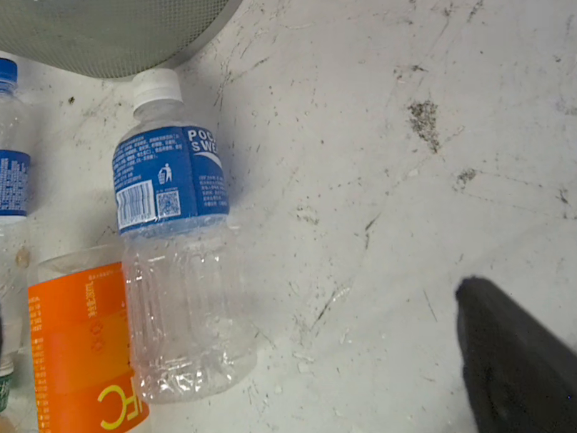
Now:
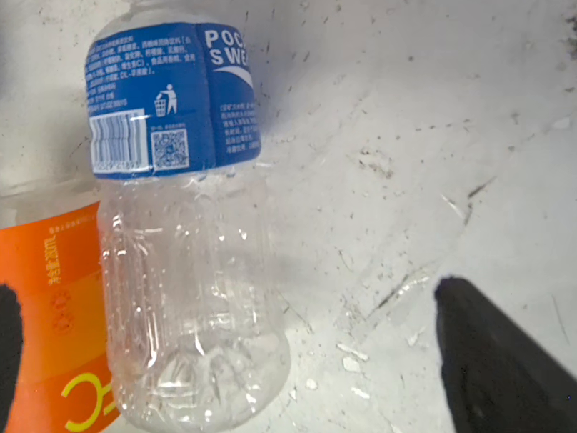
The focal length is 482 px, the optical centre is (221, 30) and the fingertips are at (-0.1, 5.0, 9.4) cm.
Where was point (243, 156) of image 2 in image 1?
[216, 209]
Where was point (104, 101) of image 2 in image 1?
[126, 179]
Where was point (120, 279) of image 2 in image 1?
[138, 299]
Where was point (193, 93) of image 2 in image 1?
[182, 168]
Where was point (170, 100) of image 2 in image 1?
[167, 173]
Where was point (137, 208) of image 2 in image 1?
[148, 246]
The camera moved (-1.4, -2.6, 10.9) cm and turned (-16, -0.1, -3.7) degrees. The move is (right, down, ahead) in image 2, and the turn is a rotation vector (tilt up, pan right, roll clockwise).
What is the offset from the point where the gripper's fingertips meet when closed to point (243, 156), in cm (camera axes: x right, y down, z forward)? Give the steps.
Same point in image 1: (216, 209)
Lens distortion: small, but non-square pixels can throw off triangulation
Depth: about 16.8 cm
Right of the camera: about 0.8 cm
Down from the camera: about 4.1 cm
From the fingertips = (right, down, depth) - fingertips = (0.8, 4.1, 16.8) - (-0.1, 5.0, 9.4) = (0.9, -0.9, 7.4) cm
Is that point where the fingertips would close? no
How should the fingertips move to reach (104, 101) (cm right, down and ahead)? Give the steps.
Same point in image 1: (126, 179)
Lens distortion: small, but non-square pixels can throw off triangulation
Depth: about 16.8 cm
Right of the camera: about -4.1 cm
Down from the camera: about 2.3 cm
From the fingertips = (right, down, depth) - fingertips = (-4.1, 2.3, 16.8) - (-0.1, 5.0, 9.4) = (-4.0, -2.7, 7.4) cm
Is that point where the fingertips would close? no
